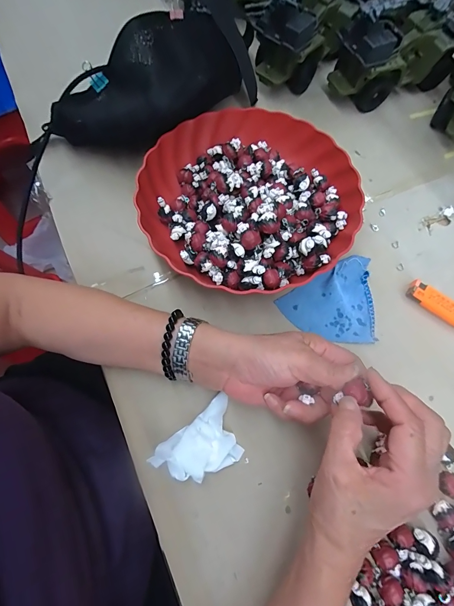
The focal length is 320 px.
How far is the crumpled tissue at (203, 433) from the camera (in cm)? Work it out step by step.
Endpoints: (148, 462), (226, 395)
Physical size ≈ 9.6 cm
Size in the image = √((226 − 148)² + (462 − 395)²) = 103 px
Depth = focal length × physical size / size in the image = 320 × 9.6 / 103 = 29.8 cm
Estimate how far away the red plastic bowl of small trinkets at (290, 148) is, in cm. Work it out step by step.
Endpoints: (134, 201), (363, 201)
Physical size ≈ 26.2 cm
Size in the image = 363 − 134 = 229 px
Depth = focal length × physical size / size in the image = 320 × 26.2 / 229 = 36.6 cm
